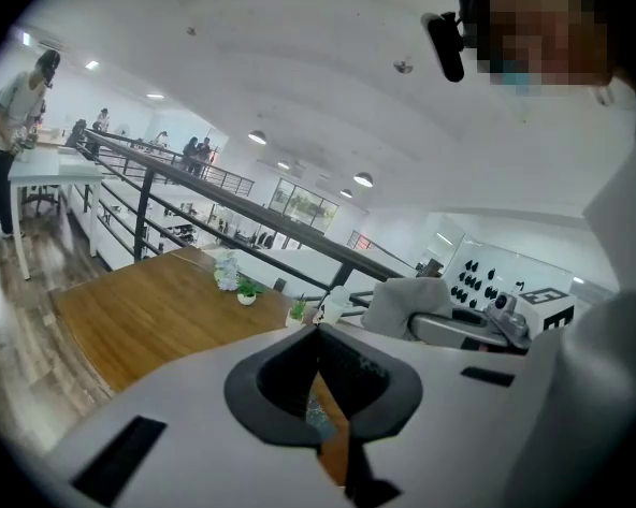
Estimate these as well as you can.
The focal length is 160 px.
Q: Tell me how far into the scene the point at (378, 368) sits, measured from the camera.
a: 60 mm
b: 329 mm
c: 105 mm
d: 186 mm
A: a
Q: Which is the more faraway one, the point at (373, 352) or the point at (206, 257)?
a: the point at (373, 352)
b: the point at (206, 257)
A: b
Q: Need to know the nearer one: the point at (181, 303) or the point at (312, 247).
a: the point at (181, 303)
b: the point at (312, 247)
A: a
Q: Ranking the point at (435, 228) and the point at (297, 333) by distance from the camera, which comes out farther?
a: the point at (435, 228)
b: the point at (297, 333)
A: a
